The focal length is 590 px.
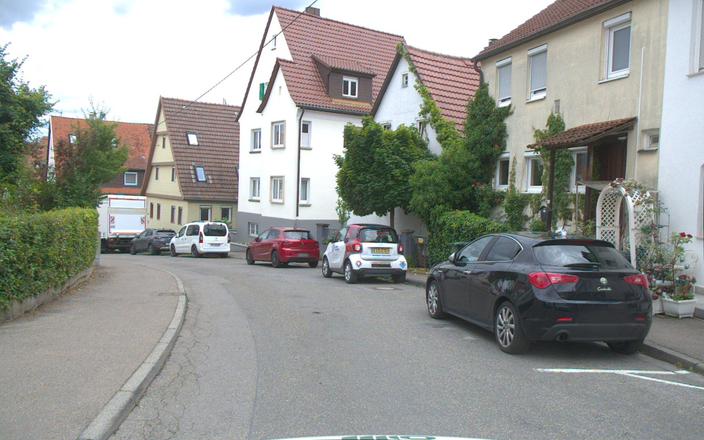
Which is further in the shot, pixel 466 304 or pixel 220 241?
pixel 220 241

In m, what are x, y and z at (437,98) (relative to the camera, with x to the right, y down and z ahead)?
(3.12, -4.39, 23.09)

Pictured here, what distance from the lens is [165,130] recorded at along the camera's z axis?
42711mm

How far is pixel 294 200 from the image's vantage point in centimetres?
3095

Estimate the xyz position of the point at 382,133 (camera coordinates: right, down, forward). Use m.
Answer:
(0.88, -2.82, 21.07)

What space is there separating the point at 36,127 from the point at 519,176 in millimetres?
16307

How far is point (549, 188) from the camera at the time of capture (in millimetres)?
15585

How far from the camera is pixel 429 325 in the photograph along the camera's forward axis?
911cm

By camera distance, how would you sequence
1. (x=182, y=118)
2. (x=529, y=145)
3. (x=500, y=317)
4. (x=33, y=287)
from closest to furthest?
(x=500, y=317), (x=33, y=287), (x=529, y=145), (x=182, y=118)

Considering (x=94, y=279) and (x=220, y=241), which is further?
(x=220, y=241)

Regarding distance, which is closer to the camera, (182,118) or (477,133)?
(477,133)

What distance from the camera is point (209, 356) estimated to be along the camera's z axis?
671 centimetres

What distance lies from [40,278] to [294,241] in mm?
12804

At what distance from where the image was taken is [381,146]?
20.9 meters

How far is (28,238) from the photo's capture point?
849 centimetres

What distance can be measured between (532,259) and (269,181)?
27088 millimetres

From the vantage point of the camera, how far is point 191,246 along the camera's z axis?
30268mm

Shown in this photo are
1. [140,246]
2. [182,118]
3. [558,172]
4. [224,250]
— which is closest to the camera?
[558,172]

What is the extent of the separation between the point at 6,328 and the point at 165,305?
2899mm

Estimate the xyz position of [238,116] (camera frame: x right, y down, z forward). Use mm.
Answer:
(-7692, -6153, 38223)

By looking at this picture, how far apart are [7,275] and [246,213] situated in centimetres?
2984

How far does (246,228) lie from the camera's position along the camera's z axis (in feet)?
123

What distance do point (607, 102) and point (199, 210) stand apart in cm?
3155
